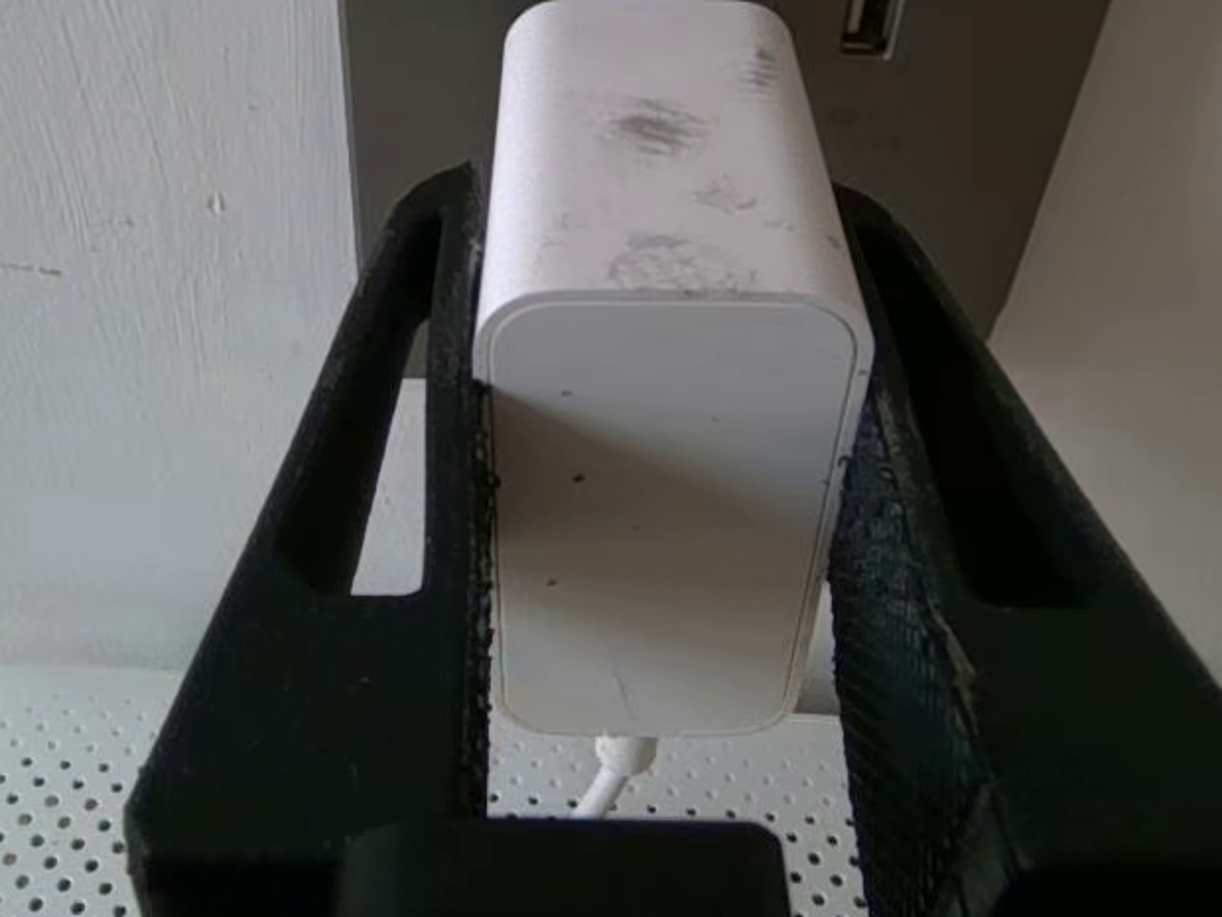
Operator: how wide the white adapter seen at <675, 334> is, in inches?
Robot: The real-world width of the white adapter seen at <675, 334> is close to 1.2 inches.
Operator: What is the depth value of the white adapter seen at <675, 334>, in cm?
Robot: In camera coordinates, the white adapter seen at <675, 334> has a depth of 9.6 centimeters.
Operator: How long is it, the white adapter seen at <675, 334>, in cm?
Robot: The physical length of the white adapter seen at <675, 334> comes to roughly 7.1 centimeters.
